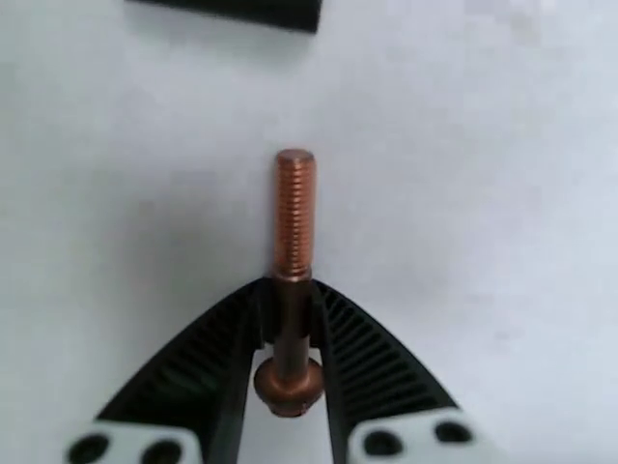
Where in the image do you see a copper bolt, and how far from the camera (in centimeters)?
[293,217], 11.1 centimeters

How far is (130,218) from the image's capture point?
0.114 m

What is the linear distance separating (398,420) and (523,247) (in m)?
0.062

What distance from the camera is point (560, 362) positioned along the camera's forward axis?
0.441 ft

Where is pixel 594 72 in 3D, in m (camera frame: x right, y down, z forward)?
(0.061, -0.034, 0.093)

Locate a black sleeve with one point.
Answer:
[262, 9]

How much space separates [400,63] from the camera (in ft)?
0.306

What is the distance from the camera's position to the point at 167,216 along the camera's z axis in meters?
0.113

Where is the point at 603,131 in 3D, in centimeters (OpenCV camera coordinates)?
(6.7, -2.2, 9.9)

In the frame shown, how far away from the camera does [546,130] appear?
99 mm

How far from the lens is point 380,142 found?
0.102 m

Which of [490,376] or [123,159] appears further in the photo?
[490,376]

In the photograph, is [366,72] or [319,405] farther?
[319,405]

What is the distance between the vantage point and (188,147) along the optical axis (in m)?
0.104

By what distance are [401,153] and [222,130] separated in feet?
0.138

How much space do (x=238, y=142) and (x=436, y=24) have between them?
50 millimetres

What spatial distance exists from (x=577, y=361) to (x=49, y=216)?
157 mm

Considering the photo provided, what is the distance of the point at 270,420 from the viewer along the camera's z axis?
15.8 cm

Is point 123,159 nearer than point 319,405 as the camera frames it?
Yes
